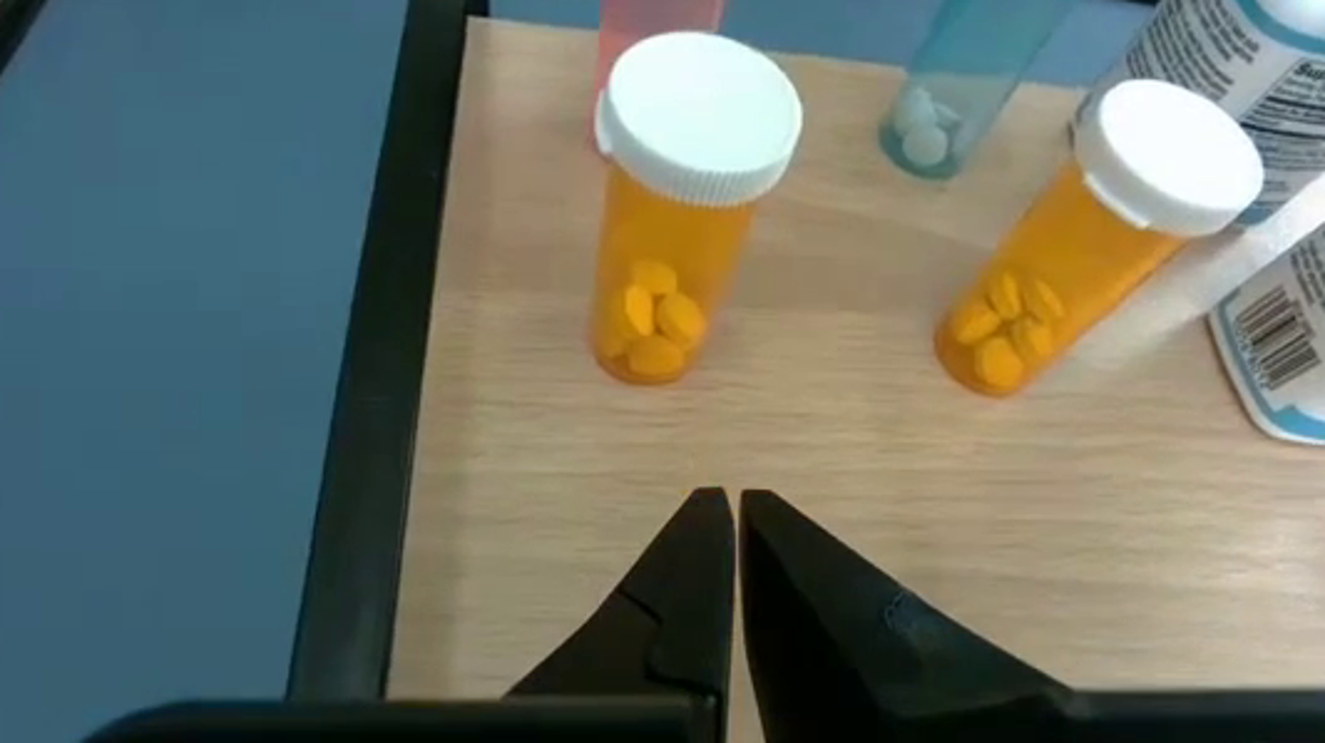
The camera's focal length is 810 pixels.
**Question:** Measure the width of the white cap near (697,105) from the image.
a. 2.7 cm
b. 1.3 cm
**Answer:** a

**Question:** Kindly provide the distance between the yellowish bottle near (1157,185) and the white-capped bottle near (1311,38).
a. 7.5 cm
b. 4.3 cm
c. 13.0 cm
d. 22.4 cm
**Answer:** a

